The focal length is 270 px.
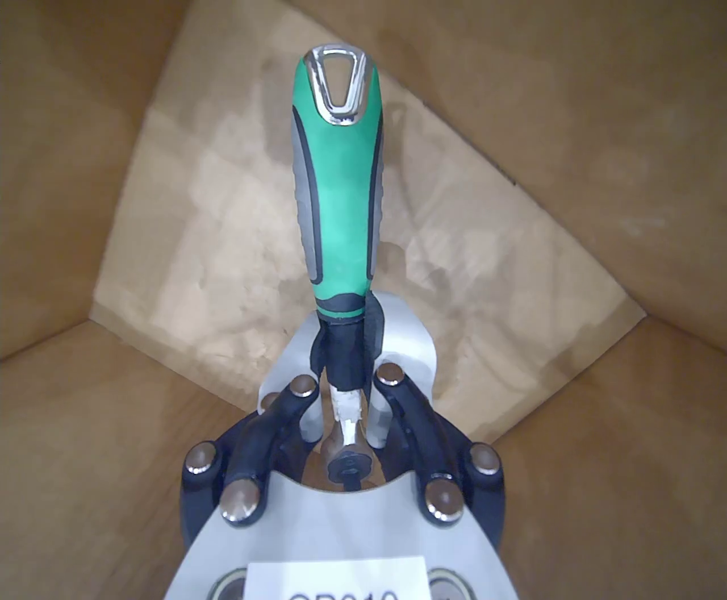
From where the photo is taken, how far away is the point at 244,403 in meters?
0.20

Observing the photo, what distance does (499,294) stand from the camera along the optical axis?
159 mm

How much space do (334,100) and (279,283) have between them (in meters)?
0.11

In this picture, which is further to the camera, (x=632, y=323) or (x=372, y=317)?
(x=632, y=323)

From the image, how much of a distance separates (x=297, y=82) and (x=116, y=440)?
7.43 inches

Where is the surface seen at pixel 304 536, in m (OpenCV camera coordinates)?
(-0.009, 0.047, 0.054)

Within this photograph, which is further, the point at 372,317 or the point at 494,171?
the point at 494,171

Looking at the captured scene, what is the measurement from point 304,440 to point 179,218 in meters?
0.14

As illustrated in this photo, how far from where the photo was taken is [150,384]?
178 millimetres

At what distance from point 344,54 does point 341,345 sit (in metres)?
0.10

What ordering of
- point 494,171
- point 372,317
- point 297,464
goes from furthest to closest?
point 494,171 > point 372,317 > point 297,464

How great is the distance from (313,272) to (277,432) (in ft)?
0.18

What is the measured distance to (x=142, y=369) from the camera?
0.18 metres

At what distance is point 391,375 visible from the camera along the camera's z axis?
0.08m

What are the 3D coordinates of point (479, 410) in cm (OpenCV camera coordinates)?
(9.2, 7.9, 19.2)

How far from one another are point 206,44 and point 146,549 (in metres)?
0.24

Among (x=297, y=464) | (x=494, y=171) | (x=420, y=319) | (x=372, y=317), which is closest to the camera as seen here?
(x=297, y=464)

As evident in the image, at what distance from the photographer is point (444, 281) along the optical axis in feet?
0.52

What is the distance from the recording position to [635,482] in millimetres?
114

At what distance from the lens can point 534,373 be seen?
6.97 inches

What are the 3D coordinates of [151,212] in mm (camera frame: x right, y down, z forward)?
(-114, -51, 156)

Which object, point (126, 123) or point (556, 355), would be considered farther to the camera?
point (556, 355)

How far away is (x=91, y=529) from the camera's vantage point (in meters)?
0.11
